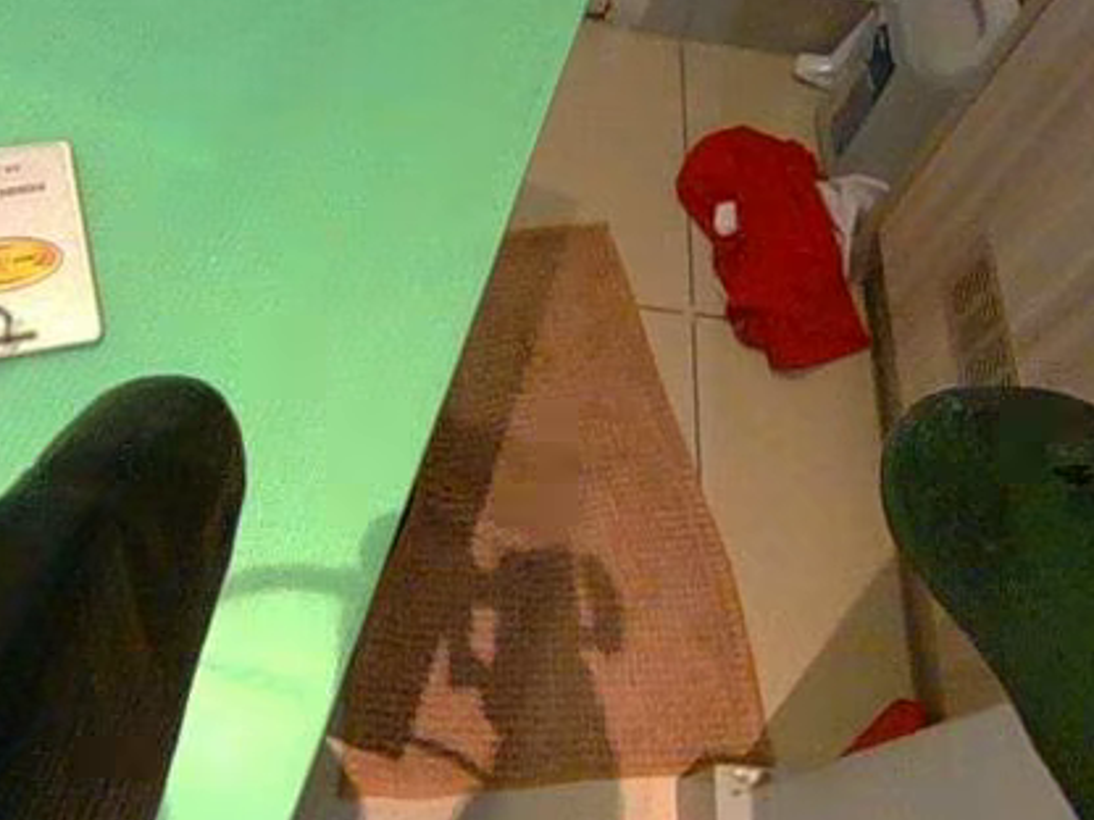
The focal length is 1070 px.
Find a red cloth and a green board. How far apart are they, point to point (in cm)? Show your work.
Red cloth: pixel (777, 264), depth ≈ 96.1 cm
Green board: pixel (287, 9), depth ≈ 40.4 cm
Offset across the image ≈ 34.0 cm
Depth offset = 96.1 − 40.4 = 55.7 cm
Straight-line distance = √(offset across the image² + depth offset²) = √(34.0² + 55.7²) = 65.3 cm
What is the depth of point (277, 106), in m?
0.377
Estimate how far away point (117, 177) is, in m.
0.350
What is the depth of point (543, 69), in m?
0.406
